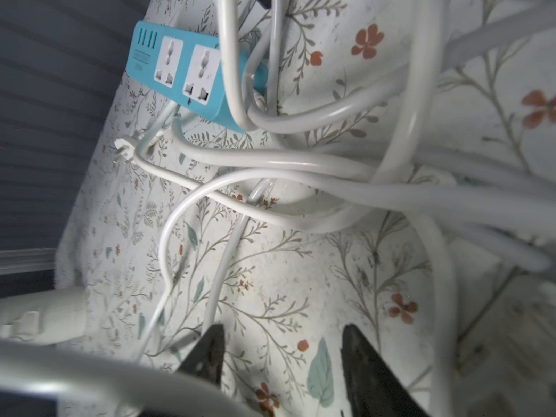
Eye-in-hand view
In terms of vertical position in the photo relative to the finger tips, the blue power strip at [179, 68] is further up.
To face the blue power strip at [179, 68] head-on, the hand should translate 0.083m to the left and 0.095m up.
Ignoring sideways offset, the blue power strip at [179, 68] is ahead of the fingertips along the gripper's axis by 0.141m.
